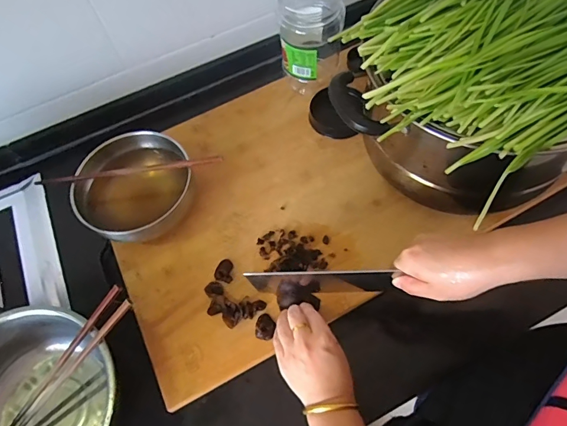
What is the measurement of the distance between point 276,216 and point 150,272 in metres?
0.184

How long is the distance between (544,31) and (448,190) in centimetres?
17.6

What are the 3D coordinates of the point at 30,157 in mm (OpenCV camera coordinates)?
(-411, -91, 640)

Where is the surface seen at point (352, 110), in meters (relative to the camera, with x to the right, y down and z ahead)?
(0.070, -0.105, 0.403)

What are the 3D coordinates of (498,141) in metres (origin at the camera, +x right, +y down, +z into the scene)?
(0.192, -0.064, 0.353)

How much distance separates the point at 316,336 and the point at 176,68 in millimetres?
497

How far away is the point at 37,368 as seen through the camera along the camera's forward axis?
0.478m

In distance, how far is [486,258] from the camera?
33.6 centimetres

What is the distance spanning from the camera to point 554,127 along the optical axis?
1.187 feet

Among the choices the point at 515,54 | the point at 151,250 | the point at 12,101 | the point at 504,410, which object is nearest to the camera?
the point at 515,54

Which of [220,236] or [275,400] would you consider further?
[220,236]

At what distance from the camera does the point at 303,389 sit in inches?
16.11

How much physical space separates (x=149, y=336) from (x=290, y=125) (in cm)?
36.8

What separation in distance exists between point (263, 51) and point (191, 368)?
1.710 feet

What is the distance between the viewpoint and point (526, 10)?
0.377 meters

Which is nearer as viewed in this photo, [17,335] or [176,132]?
[17,335]

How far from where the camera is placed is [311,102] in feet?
2.023

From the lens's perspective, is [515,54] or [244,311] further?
[244,311]

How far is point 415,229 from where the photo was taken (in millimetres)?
513

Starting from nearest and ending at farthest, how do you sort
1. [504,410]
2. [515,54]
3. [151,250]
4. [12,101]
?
[515,54], [504,410], [151,250], [12,101]

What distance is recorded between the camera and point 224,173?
584mm

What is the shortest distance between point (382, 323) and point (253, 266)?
22.1cm

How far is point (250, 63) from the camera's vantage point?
69.7cm
